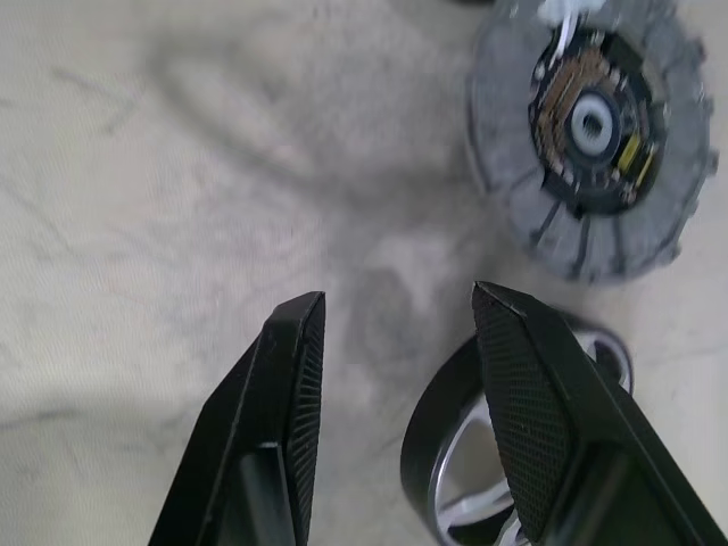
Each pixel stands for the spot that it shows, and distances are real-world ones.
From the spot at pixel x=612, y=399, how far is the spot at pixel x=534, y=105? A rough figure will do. 10 cm
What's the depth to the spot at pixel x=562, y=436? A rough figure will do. 6 cm
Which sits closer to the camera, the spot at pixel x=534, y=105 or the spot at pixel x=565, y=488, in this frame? the spot at pixel x=565, y=488
